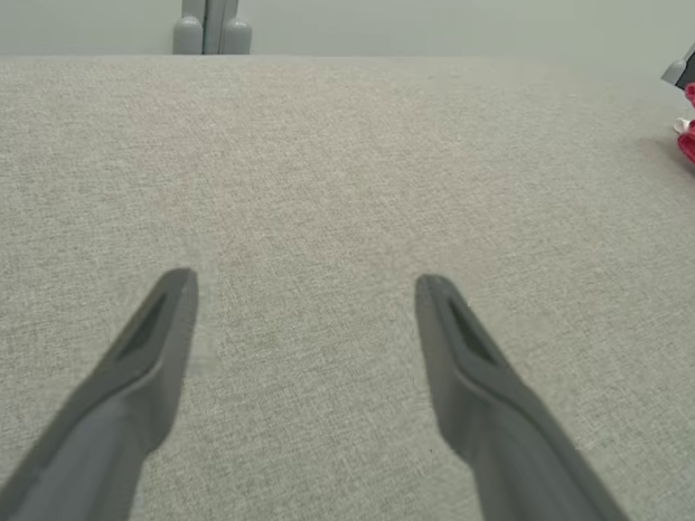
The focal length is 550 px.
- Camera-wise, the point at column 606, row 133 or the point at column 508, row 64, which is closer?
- It's the point at column 606, row 133.
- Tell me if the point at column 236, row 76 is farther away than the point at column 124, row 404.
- yep
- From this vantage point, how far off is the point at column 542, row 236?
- About 31.4 centimeters from the camera.
